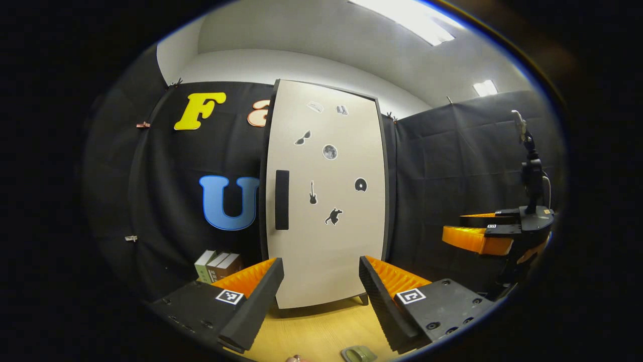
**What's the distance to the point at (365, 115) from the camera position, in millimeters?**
502 millimeters.

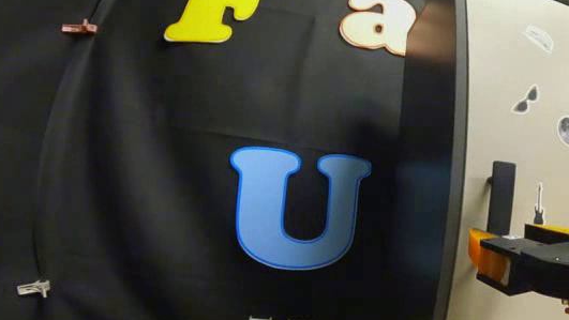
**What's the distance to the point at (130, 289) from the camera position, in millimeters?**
752 millimeters.

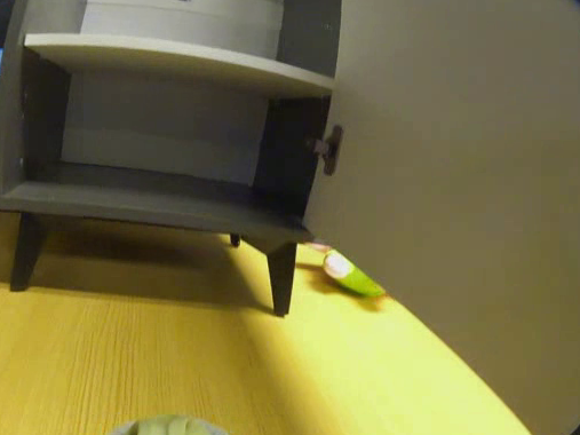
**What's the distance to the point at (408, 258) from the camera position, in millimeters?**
267 millimeters.

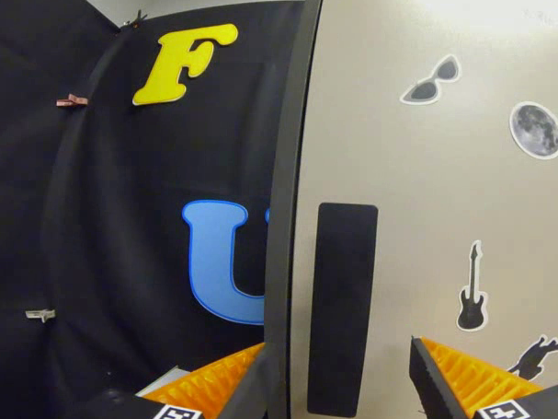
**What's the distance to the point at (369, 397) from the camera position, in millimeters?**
145 millimeters.

